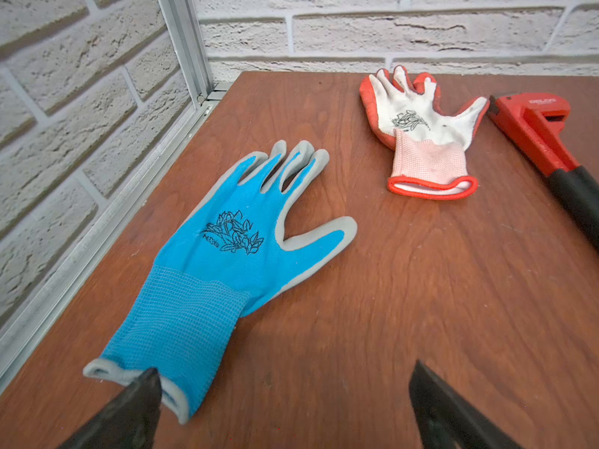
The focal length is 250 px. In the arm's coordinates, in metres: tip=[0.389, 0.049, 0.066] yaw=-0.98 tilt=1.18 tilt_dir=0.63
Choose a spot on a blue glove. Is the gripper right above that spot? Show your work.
Blue glove: pixel (227, 262)
Spot straight below the gripper: (294, 406)
Error right in the image ~ -0.045 m
Error up in the image ~ 0.081 m
Image right, in the arm's axes = (cos(yaw), sin(yaw)) = (cos(-0.98), sin(-0.98)) = (0.557, -0.830)
Image up, in the arm's axes = (-sin(yaw), cos(yaw)) = (0.830, 0.557)
Move = error right * image right + error up * image up = -0.045 * (0.557, -0.830) + 0.081 * (0.830, 0.557) = (0.042, 0.082) m
Target = tip + move = (0.389, 0.049) + (0.042, 0.082) = (0.431, 0.131) m
Distance to move = sqrt(0.042**2 + 0.082**2) = 0.092 m
Lined up (within 0.02 m)? 0.092 >= 0.02, so no
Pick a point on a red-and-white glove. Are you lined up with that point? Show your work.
Red-and-white glove: pixel (429, 137)
Spot straight below the gripper: (294, 406)
Error right in the image ~ 0.140 m
Error up in the image ~ 0.205 m
Image right, in the arm's axes = (cos(yaw), sin(yaw)) = (cos(-0.98), sin(-0.98)) = (0.557, -0.830)
Image up, in the arm's axes = (-sin(yaw), cos(yaw)) = (0.830, 0.557)
Move = error right * image right + error up * image up = 0.140 * (0.557, -0.830) + 0.205 * (0.830, 0.557) = (0.248, -0.002) m
Target = tip + move = (0.389, 0.049) + (0.248, -0.002) = (0.637, 0.047) m
Distance to move = sqrt(0.248**2 + (-0.002)**2) = 0.248 m
Lined up (within 0.02 m)? 0.248 >= 0.02, so no
